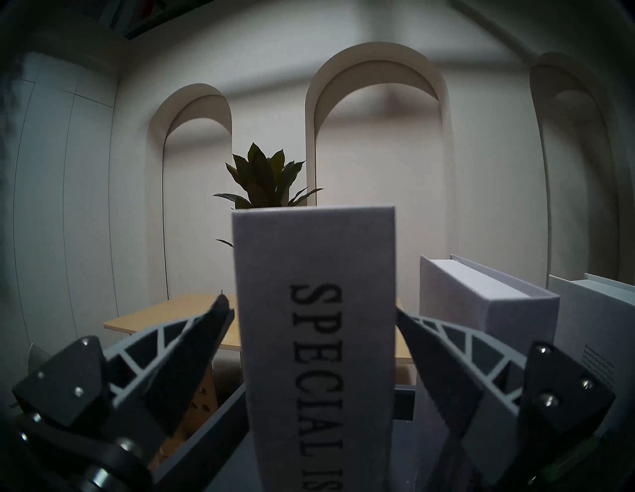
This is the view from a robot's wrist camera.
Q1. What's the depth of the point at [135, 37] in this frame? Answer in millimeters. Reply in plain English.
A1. The z-distance from the camera to the point at [135, 37] is 1666 mm.

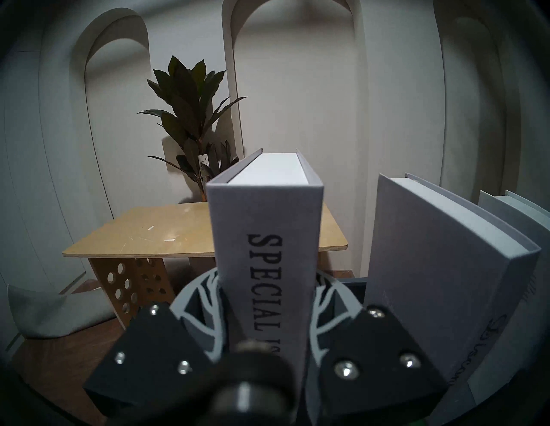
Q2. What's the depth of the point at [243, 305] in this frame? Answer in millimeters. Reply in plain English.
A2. The z-distance from the camera to the point at [243, 305] is 106 mm.

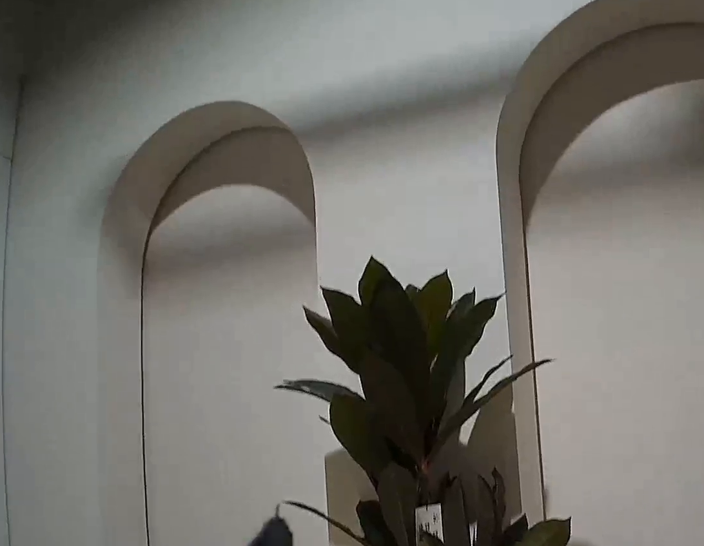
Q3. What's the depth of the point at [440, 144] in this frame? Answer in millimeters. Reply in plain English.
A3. The z-distance from the camera to the point at [440, 144] is 1566 mm.

